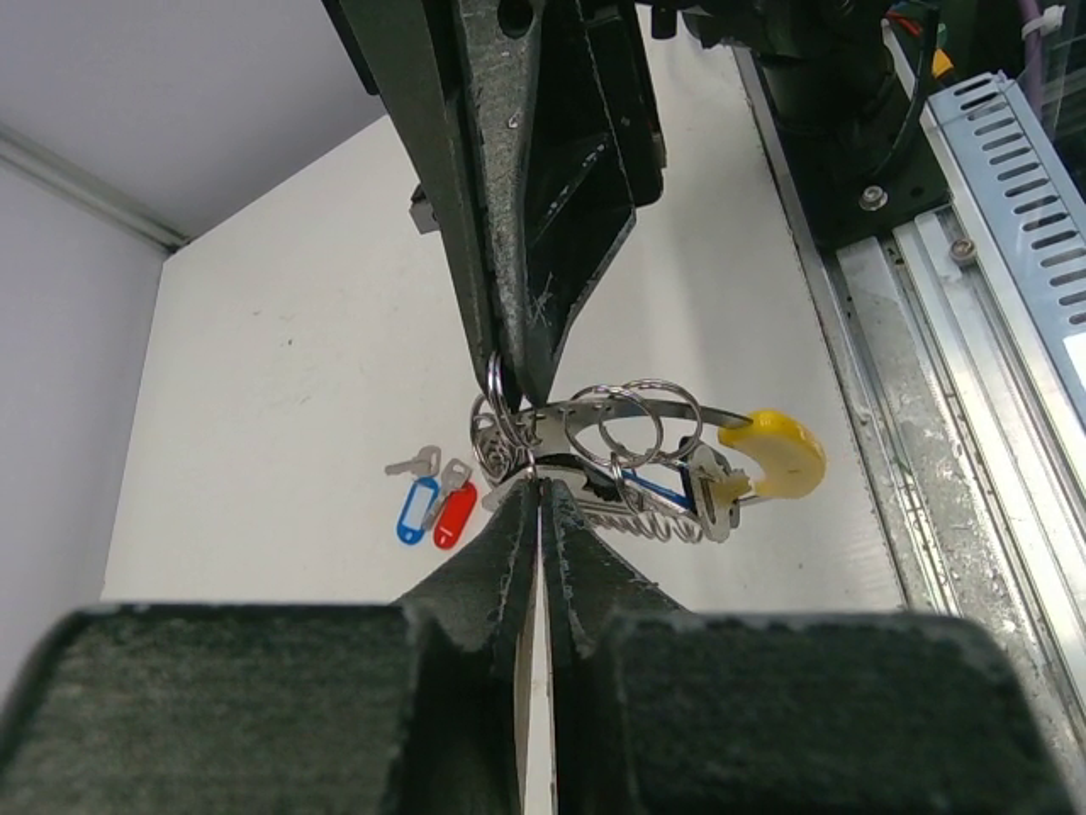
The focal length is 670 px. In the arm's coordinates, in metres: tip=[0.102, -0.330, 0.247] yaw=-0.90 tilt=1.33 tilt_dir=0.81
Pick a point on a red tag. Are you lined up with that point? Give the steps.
Red tag: pixel (459, 508)
Spot straight below the gripper: (786, 613)
Error right in the image ≈ -0.203 m
Error up in the image ≈ 0.081 m
Image right, in the arm's axes = (cos(yaw), sin(yaw)) = (cos(-0.90), sin(-0.90)) = (0.622, -0.783)
Image up, in the arm's axes = (-sin(yaw), cos(yaw)) = (0.783, 0.622)
Move = error right * image right + error up * image up = -0.203 * (0.622, -0.783) + 0.081 * (0.783, 0.622) = (-0.063, 0.209) m
Target = tip + move = (0.102, -0.330) + (-0.063, 0.209) = (0.039, -0.121) m
Distance to move = sqrt((-0.063)^2 + 0.209^2) = 0.218 m
Lined up (within 0.02 m)? 0.218 >= 0.02, so no
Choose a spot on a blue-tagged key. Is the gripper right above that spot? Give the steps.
Blue-tagged key: pixel (425, 491)
Spot straight below the gripper: (786, 613)
Error right in the image ≈ -0.233 m
Error up in the image ≈ 0.097 m
Image right, in the arm's axes = (cos(yaw), sin(yaw)) = (cos(-0.90), sin(-0.90)) = (0.622, -0.783)
Image up, in the arm's axes = (-sin(yaw), cos(yaw)) = (0.783, 0.622)
Move = error right * image right + error up * image up = -0.233 * (0.622, -0.783) + 0.097 * (0.783, 0.622) = (-0.069, 0.243) m
Target = tip + move = (0.102, -0.330) + (-0.069, 0.243) = (0.033, -0.087) m
Distance to move = sqrt((-0.069)^2 + 0.243^2) = 0.253 m
Lined up (within 0.02 m)? 0.253 >= 0.02, so no
